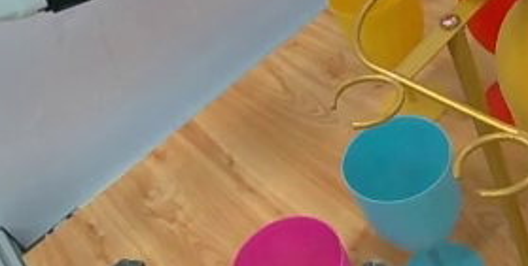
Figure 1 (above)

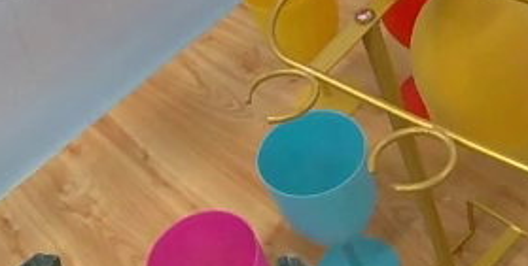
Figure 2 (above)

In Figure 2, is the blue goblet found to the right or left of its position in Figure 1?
left
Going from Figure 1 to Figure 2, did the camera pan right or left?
right
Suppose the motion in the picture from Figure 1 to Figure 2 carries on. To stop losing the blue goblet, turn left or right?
left
